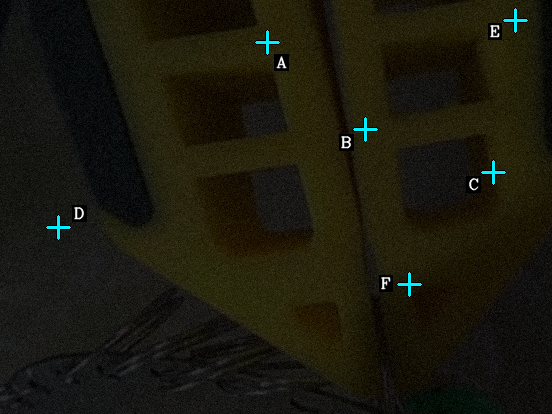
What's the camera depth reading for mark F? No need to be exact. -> ~8 cm.
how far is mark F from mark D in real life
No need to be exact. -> ~23 cm.
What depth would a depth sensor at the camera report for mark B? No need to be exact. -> ~8 cm.
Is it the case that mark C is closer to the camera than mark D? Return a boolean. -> True
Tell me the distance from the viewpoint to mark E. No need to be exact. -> ~7 cm.
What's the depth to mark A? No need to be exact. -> ~7 cm.
